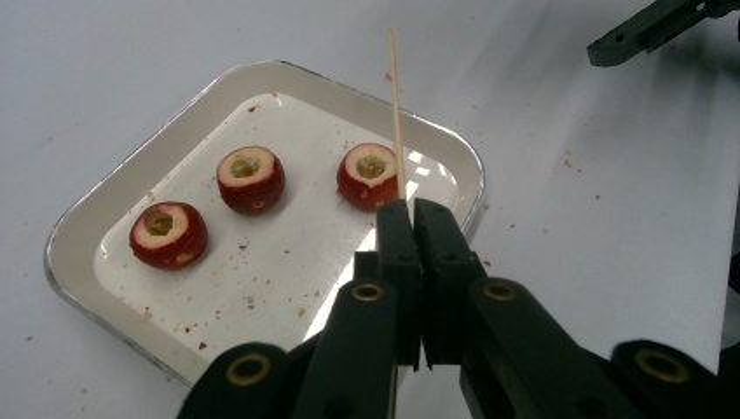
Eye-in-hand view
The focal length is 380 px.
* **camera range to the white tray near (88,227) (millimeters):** 164
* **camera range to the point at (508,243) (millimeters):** 176
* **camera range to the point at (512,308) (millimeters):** 60
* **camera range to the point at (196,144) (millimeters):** 198
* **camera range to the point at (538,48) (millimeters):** 249
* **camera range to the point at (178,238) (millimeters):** 152
